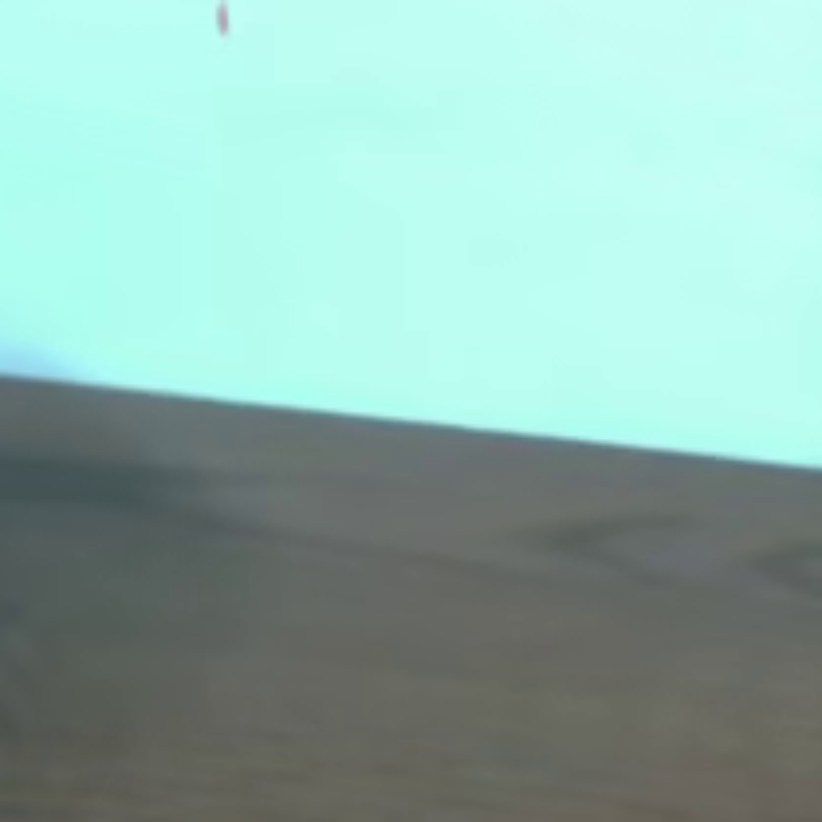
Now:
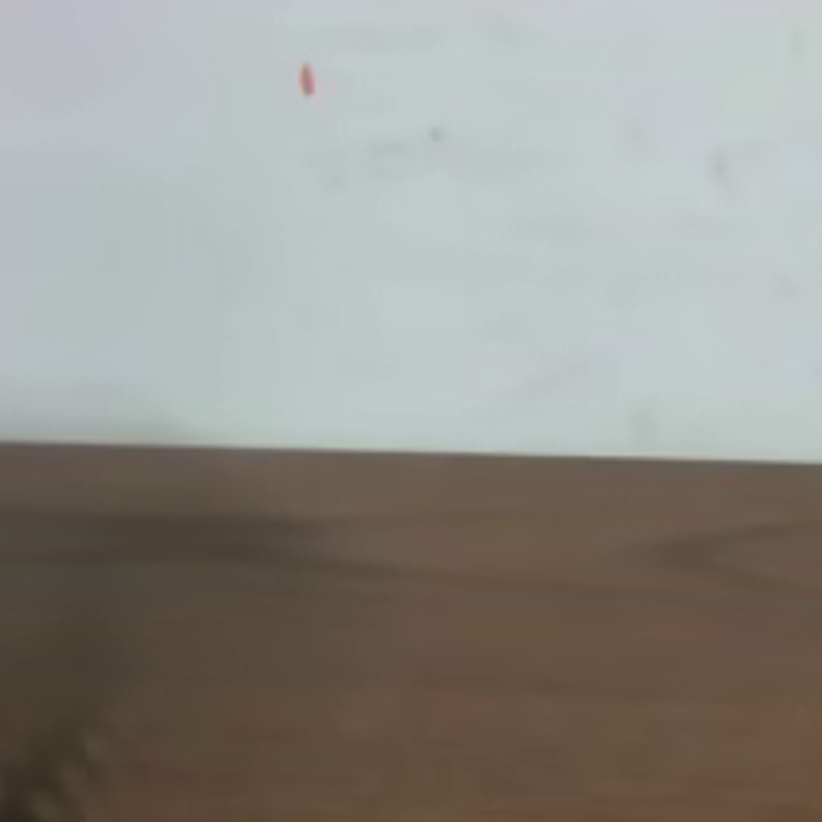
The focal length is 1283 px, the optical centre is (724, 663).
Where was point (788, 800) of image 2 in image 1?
[659, 797]
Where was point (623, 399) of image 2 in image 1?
[524, 376]
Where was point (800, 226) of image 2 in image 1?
[712, 223]
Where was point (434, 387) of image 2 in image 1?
[333, 346]
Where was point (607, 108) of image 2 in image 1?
[529, 87]
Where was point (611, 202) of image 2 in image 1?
[526, 181]
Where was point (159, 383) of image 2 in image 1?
[45, 316]
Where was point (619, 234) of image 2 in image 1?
[532, 213]
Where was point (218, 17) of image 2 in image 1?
out of view
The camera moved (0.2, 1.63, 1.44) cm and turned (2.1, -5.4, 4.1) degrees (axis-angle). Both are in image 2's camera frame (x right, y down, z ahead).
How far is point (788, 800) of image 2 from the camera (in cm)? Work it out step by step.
Match in image 1: (659, 797)
Lens distortion: small
Without the rotation = (659, 797) rotated by (-2.1, 5.4, -4.1) degrees = (791, 845)
Parallax in y = 845 - 800 = 45 px
Pixels from centre = 845 - 663 = 182 px
Depth = (focal length * move down - pixels from centre * move ahead) / parallax = (1283 * 1.63 - 182 * 1.44) / 45 = (2091.29 - 262.08) / 45 = 1829.21 / 45 = 40.6 cm
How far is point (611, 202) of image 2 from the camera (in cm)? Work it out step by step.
Match in image 1: (526, 181)
Lens distortion: small
Without the rotation = (526, 181) rotated by (-2.1, 5.4, -4.1) degrees = (619, 250)
Parallax in y = 250 - 202 = 48 px
Pixels from centre = 250 - 663 = -413 px
Depth = (focal length * move down - pixels from centre * move ahead) / parallax = (1283 * 1.63 - (-413) * 1.44) / 48 = (2091.29 - (-594.72)) / 48 = 2686.01 / 48 = 56.0 cm
